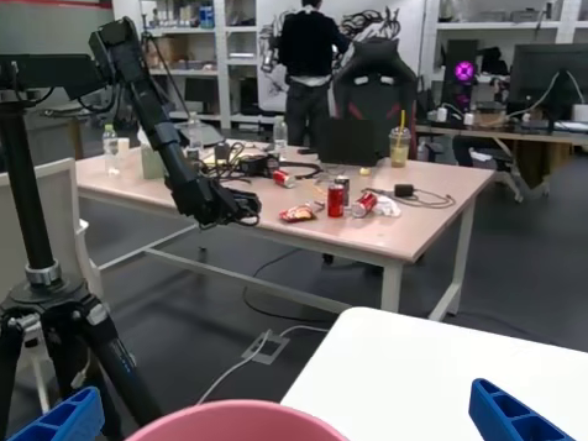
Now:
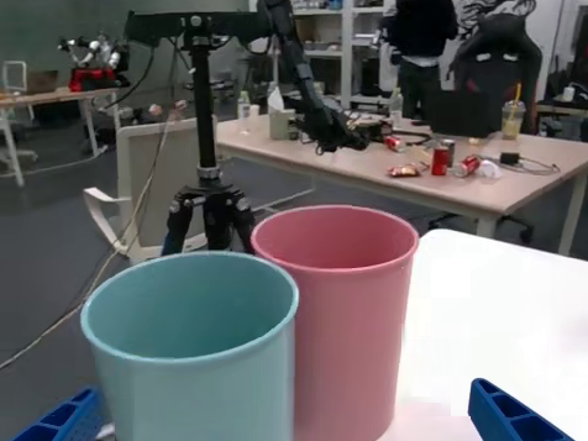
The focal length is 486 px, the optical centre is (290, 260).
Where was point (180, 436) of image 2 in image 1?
out of view
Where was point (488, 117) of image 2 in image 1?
[375, 144]
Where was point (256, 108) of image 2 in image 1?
[125, 141]
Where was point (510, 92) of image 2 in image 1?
[392, 116]
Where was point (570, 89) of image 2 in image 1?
[442, 110]
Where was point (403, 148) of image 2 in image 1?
[293, 183]
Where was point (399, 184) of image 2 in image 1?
[294, 231]
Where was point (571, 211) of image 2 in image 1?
[462, 235]
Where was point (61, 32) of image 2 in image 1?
out of view
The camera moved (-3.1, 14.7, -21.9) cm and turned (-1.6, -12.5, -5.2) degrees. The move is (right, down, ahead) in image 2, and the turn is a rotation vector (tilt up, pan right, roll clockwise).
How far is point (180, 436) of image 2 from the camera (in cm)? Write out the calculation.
Same point in image 1: out of view, so can't triangulate
Estimated depth ≈ 33.5 cm
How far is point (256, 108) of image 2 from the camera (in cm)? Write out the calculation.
Same point in image 1: (125, 141)
Lens distortion: small
With the camera's turn undone = (125, 141) rotated by (1.6, 12.5, 5.2) degrees = (247, 123)
Disparity in y = 123 - 108 = 15 px
Pixels from centre = 123 - 260 = -137 px
Depth = (focal length × move down - pixels from centre × move ahead) / disparity = (486 × 14.7 - (-137) × (-21.9)) / 15 = (7144.2 - 3000.3) / 15 = 4143.9 / 15 = 276.3 cm
